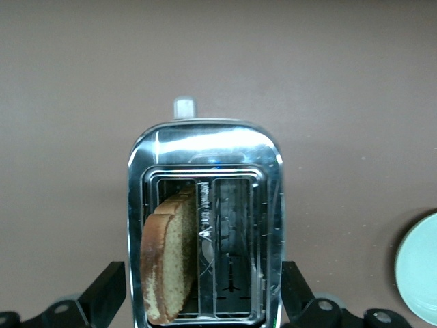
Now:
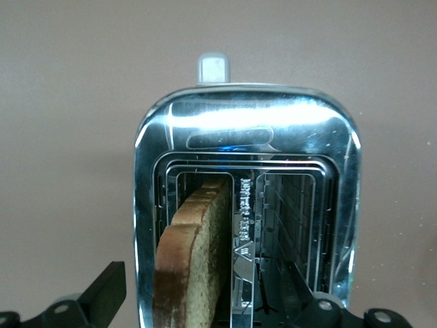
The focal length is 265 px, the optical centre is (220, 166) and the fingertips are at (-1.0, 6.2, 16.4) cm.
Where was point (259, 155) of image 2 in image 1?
[213, 166]
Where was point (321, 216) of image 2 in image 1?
[258, 207]
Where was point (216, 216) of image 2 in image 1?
[189, 213]
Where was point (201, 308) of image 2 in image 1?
[176, 277]
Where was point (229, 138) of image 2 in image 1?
[192, 155]
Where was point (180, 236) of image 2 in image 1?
[159, 219]
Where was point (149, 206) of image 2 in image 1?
[139, 203]
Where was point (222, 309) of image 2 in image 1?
[196, 289]
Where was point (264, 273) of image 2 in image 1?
[231, 264]
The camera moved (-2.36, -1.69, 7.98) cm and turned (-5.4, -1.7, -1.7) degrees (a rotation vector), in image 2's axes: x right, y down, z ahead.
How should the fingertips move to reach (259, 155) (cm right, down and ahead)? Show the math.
Same point in image 1: (213, 166)
Lens distortion: small
Without the rotation = (213, 166) rotated by (5.4, 1.7, 1.7) degrees = (221, 141)
Shift in x = 221 - 259 = -38 px
Pixels from centre = 221 - 220 = 1 px
Depth = (focal length * move right - pixels from centre * move ahead) / shift = (265 * (-2.36) - 1 * 7.98) / (-38) = (-625.4 - 7.98) / (-38) = -633.38 / (-38) = 16.7 cm
Right of the camera = (x - centre x) * depth / focal length = (259 - 220) * 16.7 / 265 = 2.5 cm
Down from the camera = (y - centre y) * depth / focal length = (155 - 166) * 16.7 / 265 = -0.7 cm
Offset = (right, down, depth) - fingertips = (2.5, -0.7, 16.7) - (-1.0, 6.2, 16.4) = (3.5, -6.9, 0.3) cm
If I closed now, would that point be between the fingertips? no
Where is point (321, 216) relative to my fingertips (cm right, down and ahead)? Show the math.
Same point in image 1: (258, 207)
Lens distortion: small
Without the rotation = (258, 207) rotated by (5.4, 1.7, 1.7) degrees = (265, 183)
Shift in x = 265 - 321 = -56 px
Pixels from centre = 265 - 220 = 45 px
Depth = (focal length * move right - pixels from centre * move ahead) / shift = (265 * (-2.36) - 45 * 7.98) / (-56) = (-625.4 - 359.1) / (-56) = -984.5 / (-56) = 17.6 cm
Right of the camera = (x - centre x) * depth / focal length = (321 - 220) * 17.6 / 265 = 6.7 cm
Down from the camera = (y - centre y) * depth / focal length = (216 - 166) * 17.6 / 265 = 3.3 cm
Offset = (right, down, depth) - fingertips = (6.7, 3.3, 17.6) - (-1.0, 6.2, 16.4) = (7.7, -2.9, 1.2) cm
If I closed now, would that point be between the fingertips? no
